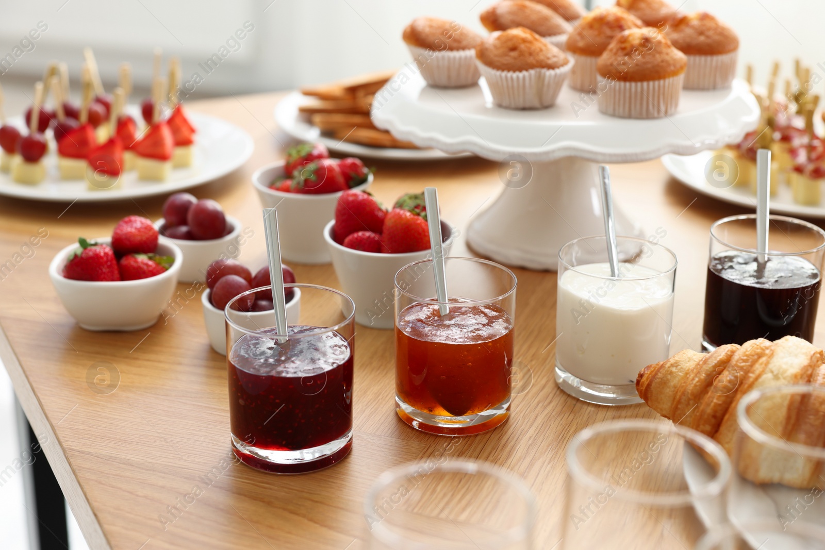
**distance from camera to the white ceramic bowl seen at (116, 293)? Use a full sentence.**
The camera's distance to the white ceramic bowl seen at (116, 293) comes out to 0.857m.

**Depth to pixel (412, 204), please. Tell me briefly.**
In this image, the depth of pixel (412, 204) is roughly 0.886m.

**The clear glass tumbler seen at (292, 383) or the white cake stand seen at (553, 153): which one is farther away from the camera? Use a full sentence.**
Of the pair the clear glass tumbler seen at (292, 383) and the white cake stand seen at (553, 153), the one farther out is the white cake stand.

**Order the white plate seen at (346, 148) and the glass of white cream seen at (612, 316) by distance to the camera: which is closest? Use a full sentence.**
Of the glass of white cream seen at (612, 316) and the white plate seen at (346, 148), the one nearer the lens is the glass of white cream.

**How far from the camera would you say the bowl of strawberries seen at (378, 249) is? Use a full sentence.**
The bowl of strawberries seen at (378, 249) sits 0.879m from the camera.

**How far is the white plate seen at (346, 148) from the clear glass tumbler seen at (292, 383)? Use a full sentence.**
Measured in 3D, the distance from the white plate seen at (346, 148) to the clear glass tumbler seen at (292, 383) is 0.500m.

